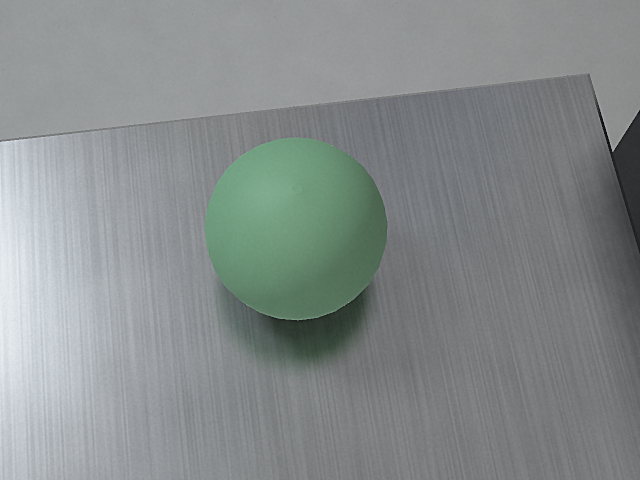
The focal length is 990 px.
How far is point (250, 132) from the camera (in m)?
0.355
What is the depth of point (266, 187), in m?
0.285
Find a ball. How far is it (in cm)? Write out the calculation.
Pixel: (296, 228)
Edges: (231, 164), (360, 292)
Apparent size = sqrt((360 - 231)^2 + (292 - 164)^2) = 182 px
Real size: about 5.5 cm
Depth = focal length * real size / apparent size = 990 * 5.5 / 182 = 29.9 cm
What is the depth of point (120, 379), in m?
0.318
